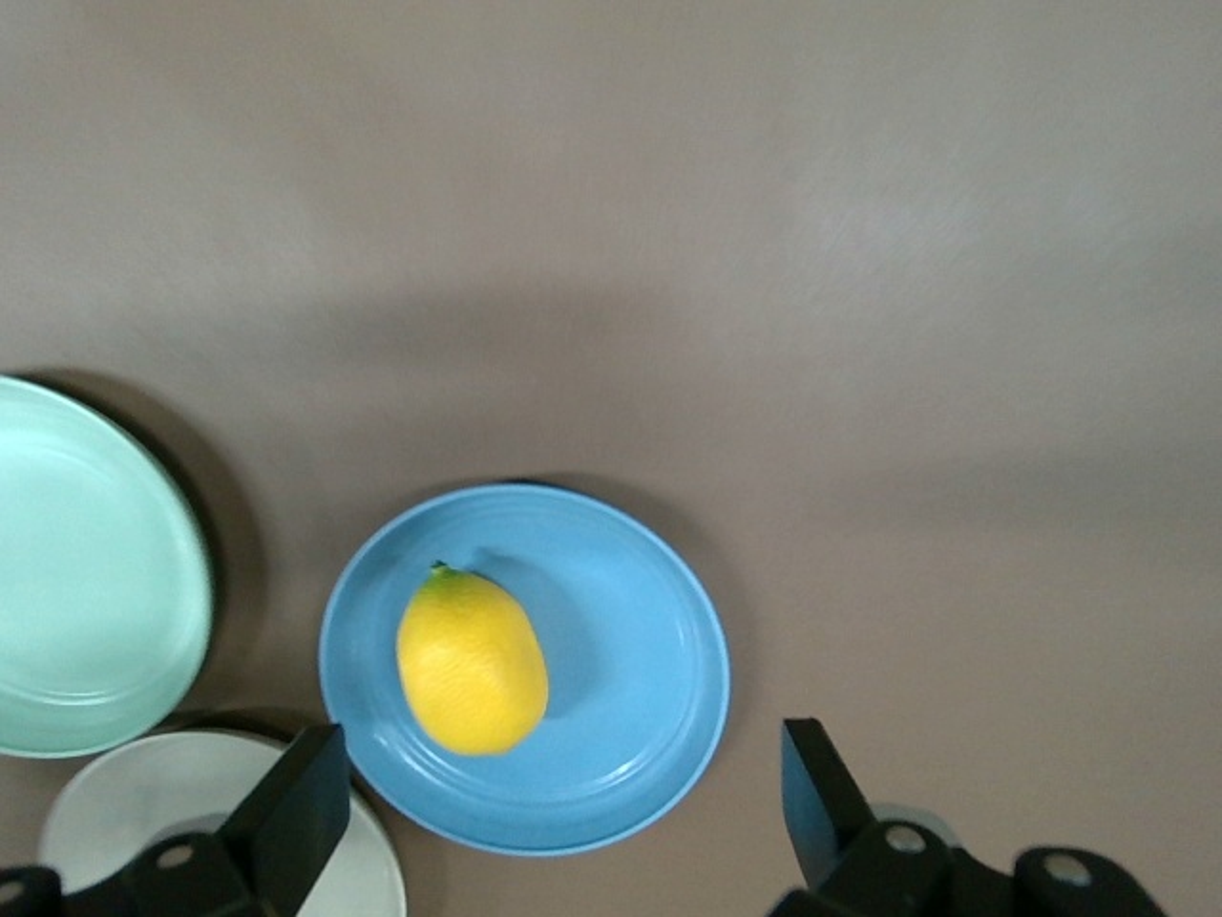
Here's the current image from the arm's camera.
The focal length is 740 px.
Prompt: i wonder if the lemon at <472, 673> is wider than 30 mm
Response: yes

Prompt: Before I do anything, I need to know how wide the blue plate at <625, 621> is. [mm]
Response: about 196 mm

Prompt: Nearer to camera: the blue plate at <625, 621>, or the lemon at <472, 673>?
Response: the lemon

